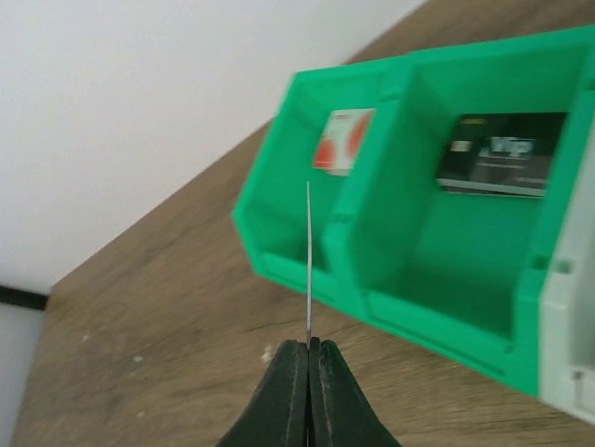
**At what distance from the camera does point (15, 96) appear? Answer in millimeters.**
451

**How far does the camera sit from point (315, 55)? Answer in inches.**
17.5

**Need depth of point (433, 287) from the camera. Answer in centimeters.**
28.3

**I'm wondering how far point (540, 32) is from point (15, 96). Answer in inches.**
20.7

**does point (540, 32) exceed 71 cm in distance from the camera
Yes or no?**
No

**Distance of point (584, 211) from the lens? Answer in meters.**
0.169

